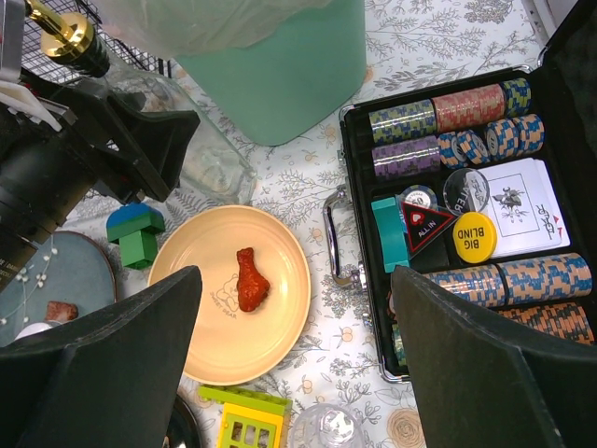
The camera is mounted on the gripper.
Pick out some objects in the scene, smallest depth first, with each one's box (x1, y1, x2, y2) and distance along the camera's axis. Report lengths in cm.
- poker chip: [498, 302, 595, 344]; 30.7 cm
- poker chip: [497, 253, 592, 304]; 31.3 cm
- poker chip: [423, 265, 507, 307]; 32.7 cm
- yellow dealer button: [453, 212, 497, 263]; 35.1 cm
- poker chip: [512, 114, 545, 156]; 35.2 cm
- black poker case: [324, 0, 597, 383]; 35.3 cm
- poker chip: [485, 119, 520, 161]; 35.6 cm
- green trash bin: [175, 0, 366, 146]; 36.1 cm
- poker chip: [501, 78, 532, 118]; 36.4 cm
- poker chip: [457, 131, 491, 164]; 36.7 cm
- green toy block: [198, 385, 292, 416]; 37.2 cm
- poker chip: [437, 132, 468, 169]; 37.4 cm
- poker chip: [371, 136, 440, 180]; 37.6 cm
- poker chip: [369, 100, 437, 146]; 38.6 cm
- orange plate: [148, 205, 311, 385]; 41.3 cm
- green toy block: [119, 231, 158, 270]; 44.5 cm
- green toy block: [106, 212, 165, 244]; 45.4 cm
- blue gray plate: [0, 231, 117, 346]; 48.8 cm

